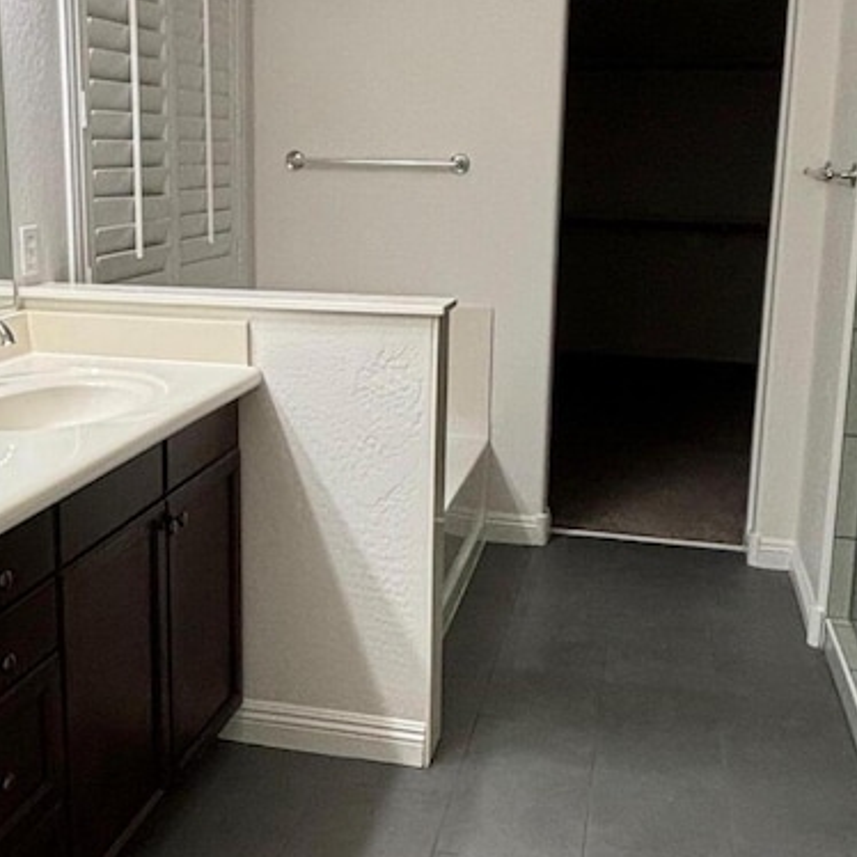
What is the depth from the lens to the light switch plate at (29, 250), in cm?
251.4
